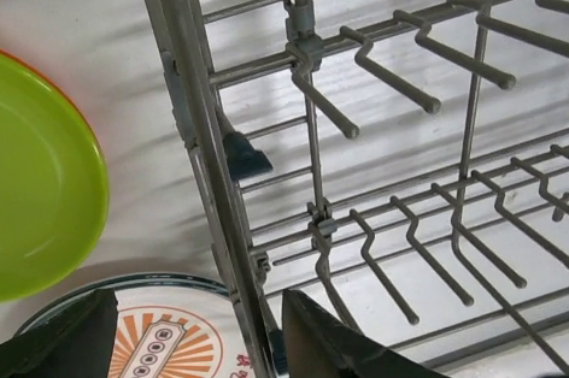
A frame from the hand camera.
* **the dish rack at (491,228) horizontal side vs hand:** Right.
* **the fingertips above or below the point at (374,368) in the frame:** Above.
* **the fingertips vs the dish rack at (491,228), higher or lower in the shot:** Lower.
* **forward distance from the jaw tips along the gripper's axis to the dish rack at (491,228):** 15.8 centimetres.
